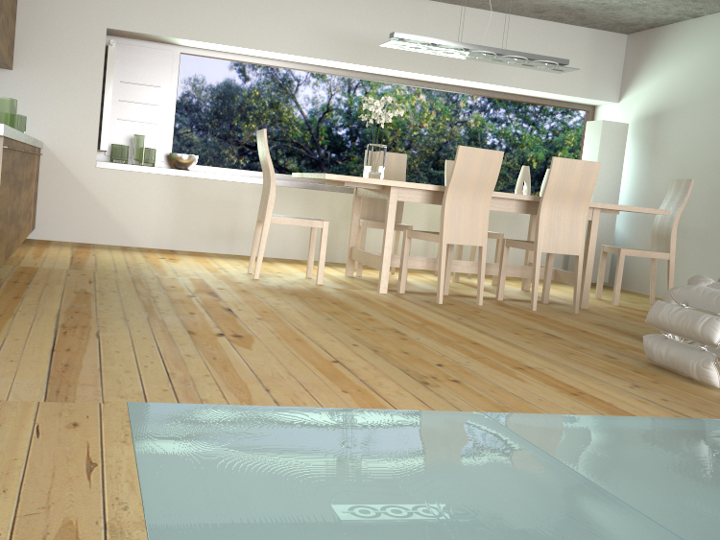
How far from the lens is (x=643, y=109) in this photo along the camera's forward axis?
804cm

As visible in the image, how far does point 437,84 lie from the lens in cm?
825

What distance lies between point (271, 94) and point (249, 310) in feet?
12.8

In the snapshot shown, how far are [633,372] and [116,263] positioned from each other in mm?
3567

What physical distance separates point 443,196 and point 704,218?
270 cm

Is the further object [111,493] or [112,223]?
[112,223]

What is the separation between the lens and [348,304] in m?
4.98

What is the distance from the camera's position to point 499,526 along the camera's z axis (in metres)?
1.78

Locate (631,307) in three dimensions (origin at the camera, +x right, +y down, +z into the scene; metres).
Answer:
(2.06, 0.28, 6.56)

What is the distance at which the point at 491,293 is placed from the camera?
6512mm

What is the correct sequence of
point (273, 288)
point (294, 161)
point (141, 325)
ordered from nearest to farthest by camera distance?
point (141, 325)
point (273, 288)
point (294, 161)

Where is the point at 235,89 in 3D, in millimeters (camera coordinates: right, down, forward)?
(-1133, -1644, 7698)

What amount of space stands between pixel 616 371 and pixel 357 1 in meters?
4.84

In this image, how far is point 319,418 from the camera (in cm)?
245

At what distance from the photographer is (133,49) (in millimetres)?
7332

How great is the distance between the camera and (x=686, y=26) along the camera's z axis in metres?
7.54

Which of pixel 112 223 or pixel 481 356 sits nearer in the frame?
pixel 481 356

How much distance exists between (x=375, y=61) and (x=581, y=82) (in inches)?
82.5

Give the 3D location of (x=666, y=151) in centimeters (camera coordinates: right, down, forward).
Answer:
(274, -106, 769)

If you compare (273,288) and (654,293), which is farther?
(654,293)

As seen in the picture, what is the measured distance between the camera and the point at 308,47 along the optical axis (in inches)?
292

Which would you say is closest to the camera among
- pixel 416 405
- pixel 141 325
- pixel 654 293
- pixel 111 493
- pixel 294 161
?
pixel 111 493

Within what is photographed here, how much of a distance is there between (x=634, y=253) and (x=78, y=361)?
15.8 feet
